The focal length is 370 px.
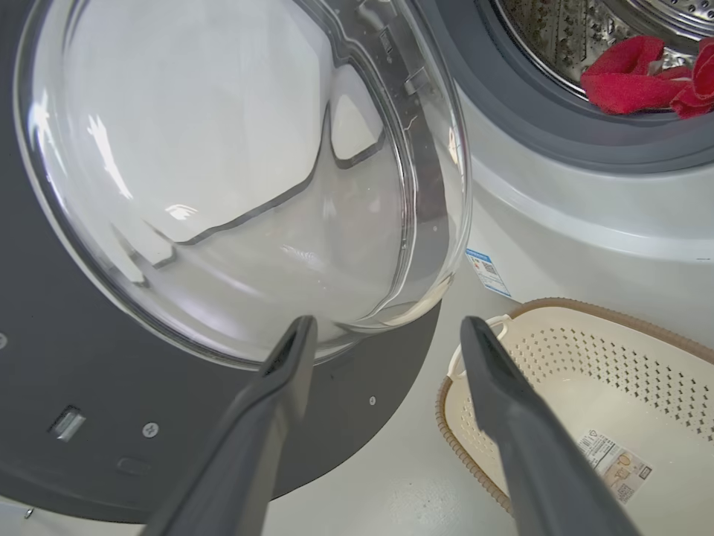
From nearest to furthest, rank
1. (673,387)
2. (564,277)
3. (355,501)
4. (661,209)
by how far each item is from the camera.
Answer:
1. (661,209)
2. (673,387)
3. (564,277)
4. (355,501)

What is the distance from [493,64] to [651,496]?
494 millimetres

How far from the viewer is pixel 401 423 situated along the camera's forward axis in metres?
0.615

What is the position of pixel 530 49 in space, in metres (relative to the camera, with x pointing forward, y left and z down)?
(0.402, -0.187, -0.236)

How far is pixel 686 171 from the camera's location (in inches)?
10.52

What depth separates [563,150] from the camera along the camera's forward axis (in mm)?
349

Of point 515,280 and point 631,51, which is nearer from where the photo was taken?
point 631,51

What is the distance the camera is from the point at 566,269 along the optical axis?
44.1 cm

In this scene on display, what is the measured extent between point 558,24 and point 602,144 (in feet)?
0.594

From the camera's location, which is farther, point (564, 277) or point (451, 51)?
point (564, 277)

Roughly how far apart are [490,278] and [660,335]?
0.303 m

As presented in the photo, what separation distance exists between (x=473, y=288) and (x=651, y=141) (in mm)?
507

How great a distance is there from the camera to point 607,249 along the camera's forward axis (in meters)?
0.360

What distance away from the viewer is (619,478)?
1.269 feet

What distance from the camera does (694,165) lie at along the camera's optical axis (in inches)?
10.08

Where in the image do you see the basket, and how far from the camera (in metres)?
(645, 328), 0.362 metres

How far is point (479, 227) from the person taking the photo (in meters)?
0.533

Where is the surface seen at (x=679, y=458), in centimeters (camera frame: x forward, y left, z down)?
(36.6, -36.1, 21.2)
